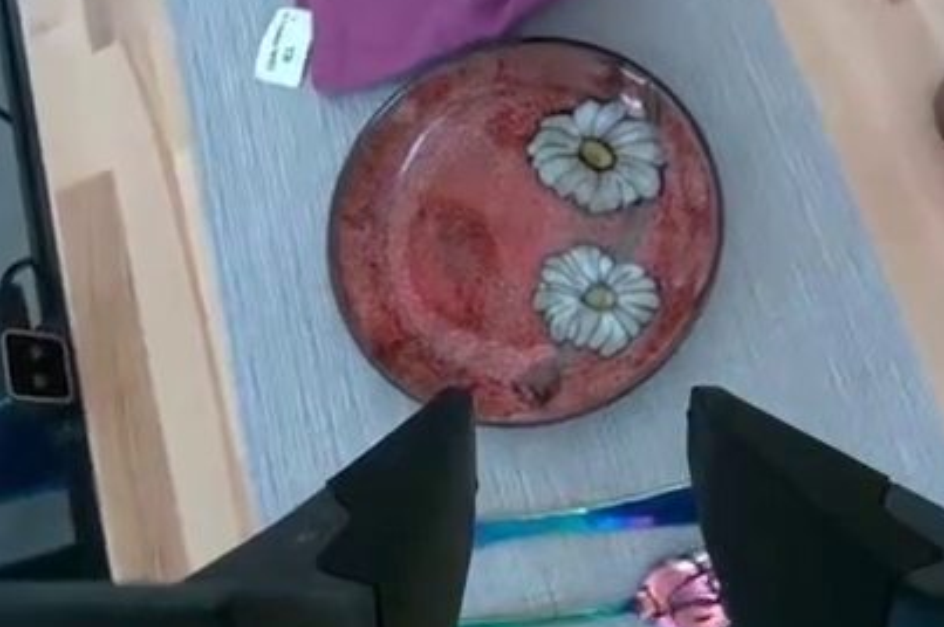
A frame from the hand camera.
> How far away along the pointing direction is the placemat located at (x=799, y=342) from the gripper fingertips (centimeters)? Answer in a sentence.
The gripper's remaining advance to be level with the placemat located at (x=799, y=342) is 25.7 centimeters.
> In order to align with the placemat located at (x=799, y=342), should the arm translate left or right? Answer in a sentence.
For alignment with the placemat located at (x=799, y=342), the direction of travel is right.
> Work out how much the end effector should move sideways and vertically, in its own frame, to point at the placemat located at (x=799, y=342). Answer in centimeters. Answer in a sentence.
The alignment correction needed for the placemat located at (x=799, y=342) in the end effector's frame is 13.3 centimeters to the right and 10.2 centimeters down.
